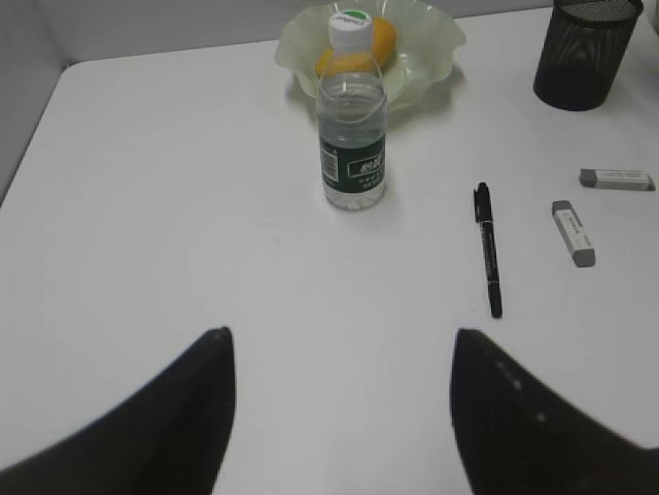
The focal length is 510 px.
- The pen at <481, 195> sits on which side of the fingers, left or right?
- I'm going with right.
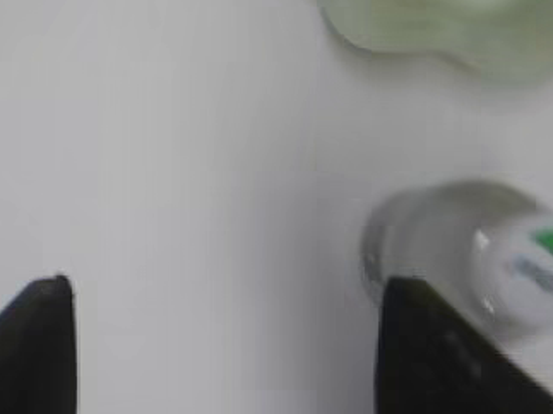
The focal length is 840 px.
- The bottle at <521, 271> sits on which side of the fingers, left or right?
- I'm going with right.
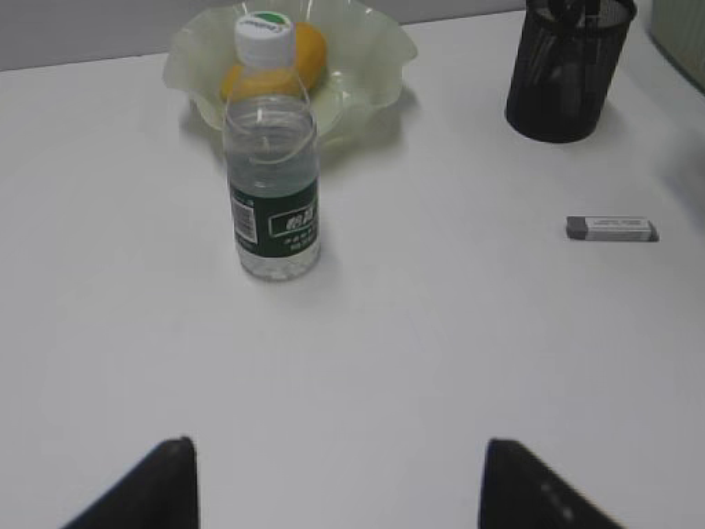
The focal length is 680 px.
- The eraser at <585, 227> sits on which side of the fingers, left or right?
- I'm going with right.
